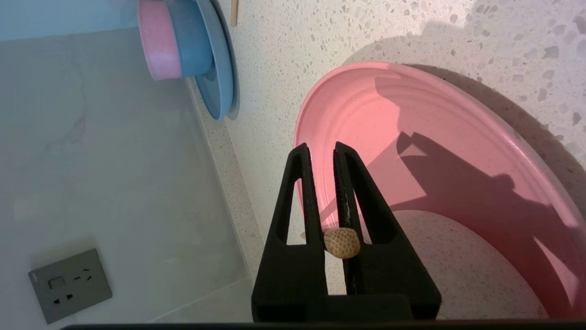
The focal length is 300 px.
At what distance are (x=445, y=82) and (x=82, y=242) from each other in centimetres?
54.4

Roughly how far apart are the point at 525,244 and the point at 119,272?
1.772ft

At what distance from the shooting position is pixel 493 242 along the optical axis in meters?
0.133

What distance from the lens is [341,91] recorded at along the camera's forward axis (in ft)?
0.588

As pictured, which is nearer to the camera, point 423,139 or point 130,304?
point 423,139

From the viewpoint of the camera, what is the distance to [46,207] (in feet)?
1.497

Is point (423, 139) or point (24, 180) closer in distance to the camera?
point (423, 139)

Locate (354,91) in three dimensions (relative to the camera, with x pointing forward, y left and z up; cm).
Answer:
(17.4, -3.8, 4.6)

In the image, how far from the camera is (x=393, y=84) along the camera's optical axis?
148mm

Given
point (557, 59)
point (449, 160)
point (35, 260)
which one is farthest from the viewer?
point (35, 260)

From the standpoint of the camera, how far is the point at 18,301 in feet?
1.423

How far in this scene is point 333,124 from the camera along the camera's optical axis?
0.209 metres

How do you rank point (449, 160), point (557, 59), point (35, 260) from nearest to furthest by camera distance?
point (557, 59), point (449, 160), point (35, 260)

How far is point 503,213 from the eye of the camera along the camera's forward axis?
0.409 feet

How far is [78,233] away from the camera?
46.8cm

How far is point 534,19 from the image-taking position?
9.7 cm

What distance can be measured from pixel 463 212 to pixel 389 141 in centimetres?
5.4

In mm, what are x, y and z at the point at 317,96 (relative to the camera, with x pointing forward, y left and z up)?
(193, -19, 47)

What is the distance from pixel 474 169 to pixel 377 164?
0.064 meters

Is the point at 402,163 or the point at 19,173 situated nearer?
the point at 402,163

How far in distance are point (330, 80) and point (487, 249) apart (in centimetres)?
11.5

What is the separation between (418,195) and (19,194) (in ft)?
1.799

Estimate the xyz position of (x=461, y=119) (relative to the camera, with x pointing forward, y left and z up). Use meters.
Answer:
(0.127, -0.075, 0.022)
